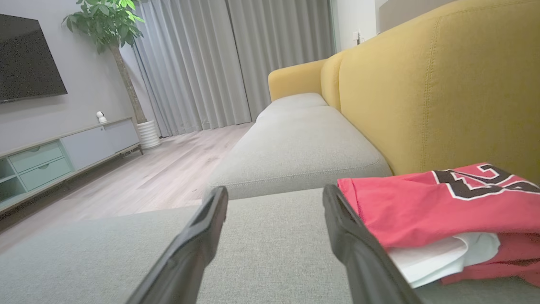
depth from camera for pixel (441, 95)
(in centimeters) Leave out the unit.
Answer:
48.6
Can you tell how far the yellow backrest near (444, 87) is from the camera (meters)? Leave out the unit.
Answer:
0.480
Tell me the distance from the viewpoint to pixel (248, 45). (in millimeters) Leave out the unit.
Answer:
3621
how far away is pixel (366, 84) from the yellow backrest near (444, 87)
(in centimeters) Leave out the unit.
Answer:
41.7
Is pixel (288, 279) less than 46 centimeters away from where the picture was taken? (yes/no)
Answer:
Yes
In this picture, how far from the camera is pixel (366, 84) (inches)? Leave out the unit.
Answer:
34.7
